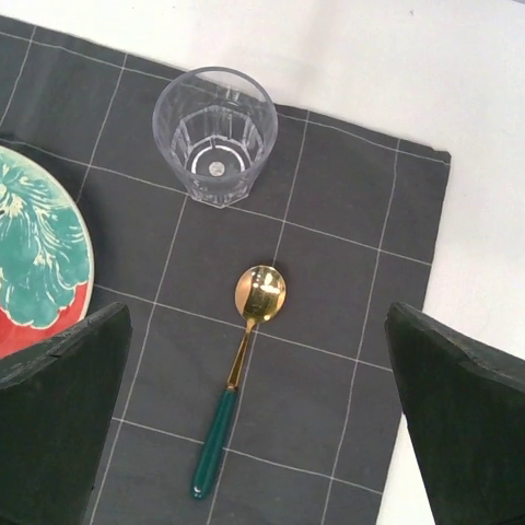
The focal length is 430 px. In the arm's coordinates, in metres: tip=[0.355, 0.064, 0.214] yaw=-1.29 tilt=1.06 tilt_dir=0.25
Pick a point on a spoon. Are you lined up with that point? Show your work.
Spoon: at (260, 292)
Spot straight below the gripper: (244, 324)
Error right in the image ≈ 0.013 m
Error up in the image ≈ 0.026 m
Image right, in the arm's axes = (cos(yaw), sin(yaw)) = (cos(-1.29), sin(-1.29)) = (0.277, -0.961)
Image up, in the arm's axes = (-sin(yaw), cos(yaw)) = (0.961, 0.277)
Move = error right · image right + error up · image up = 0.013 · (0.277, -0.961) + 0.026 · (0.961, 0.277) = (0.029, -0.005) m
Target = tip + move = (0.355, 0.064) + (0.029, -0.005) = (0.384, 0.059) m
Distance to move = √(0.029² + (-0.005)²) = 0.029 m
Lined up (within 0.02 m)? 0.029 ≥ 0.02, so no
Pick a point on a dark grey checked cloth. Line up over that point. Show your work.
Dark grey checked cloth: at (342, 205)
Spot straight below the gripper: (244, 324)
Error right in the image ≈ 0.087 m
Error up in the image ≈ 0.105 m
Image right, in the arm's axes = (cos(yaw), sin(yaw)) = (cos(-1.29), sin(-1.29)) = (0.277, -0.961)
Image up, in the arm's axes = (-sin(yaw), cos(yaw)) = (0.961, 0.277)
Move = error right · image right + error up · image up = 0.087 · (0.277, -0.961) + 0.105 · (0.961, 0.277) = (0.125, -0.055) m
Target = tip + move = (0.355, 0.064) + (0.125, -0.055) = (0.480, 0.009) m
Distance to move = √(0.125² + (-0.055)²) = 0.137 m
Lined up before the move (within 0.02 m)? 0.137 ≥ 0.02, so no
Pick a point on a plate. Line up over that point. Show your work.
Plate: at (2, 257)
Spot straight below the gripper: (244, 324)
Error right in the image ≈ -0.193 m
Error up in the image ≈ 0.054 m
Image right, in the arm's axes = (cos(yaw), sin(yaw)) = (cos(-1.29), sin(-1.29)) = (0.277, -0.961)
Image up, in the arm's axes = (-sin(yaw), cos(yaw)) = (0.961, 0.277)
Move = error right · image right + error up · image up = -0.193 · (0.277, -0.961) + 0.054 · (0.961, 0.277) = (-0.002, 0.200) m
Target = tip + move = (0.355, 0.064) + (-0.002, 0.200) = (0.353, 0.264) m
Distance to move = √((-0.002)² + 0.200²) = 0.200 m
Lined up before the move (within 0.02 m)? 0.200 ≥ 0.02, so no
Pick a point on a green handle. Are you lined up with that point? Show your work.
Green handle: at (207, 469)
Spot straight below the gripper: (244, 324)
Error right in the image ≈ -0.029 m
Error up in the image ≈ -0.110 m
Image right, in the arm's axes = (cos(yaw), sin(yaw)) = (cos(-1.29), sin(-1.29)) = (0.277, -0.961)
Image up, in the arm's axes = (-sin(yaw), cos(yaw)) = (0.961, 0.277)
Move = error right · image right + error up · image up = -0.029 · (0.277, -0.961) + (-0.110) · (0.961, 0.277) = (-0.114, -0.003) m
Target = tip + move = (0.355, 0.064) + (-0.114, -0.003) = (0.241, 0.061) m
Distance to move = √((-0.114)² + (-0.003)²) = 0.114 m
Lined up (within 0.02 m)? 0.114 ≥ 0.02, so no
